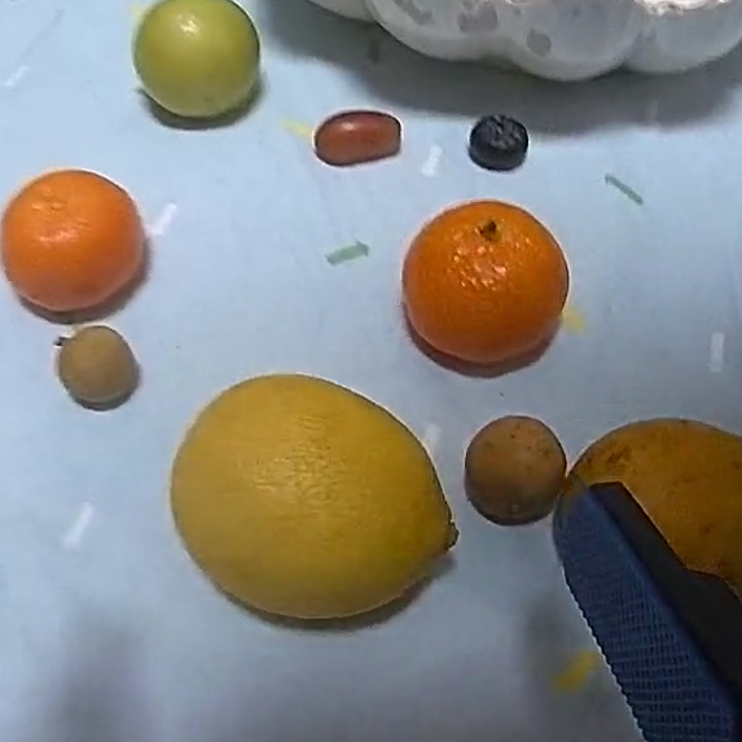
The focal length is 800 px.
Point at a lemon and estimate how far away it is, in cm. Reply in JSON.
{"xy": [308, 503], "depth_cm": 15.5}
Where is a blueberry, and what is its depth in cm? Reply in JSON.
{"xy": [495, 141], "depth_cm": 27.0}
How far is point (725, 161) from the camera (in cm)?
26.5
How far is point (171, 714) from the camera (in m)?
0.168
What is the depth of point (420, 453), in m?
0.168
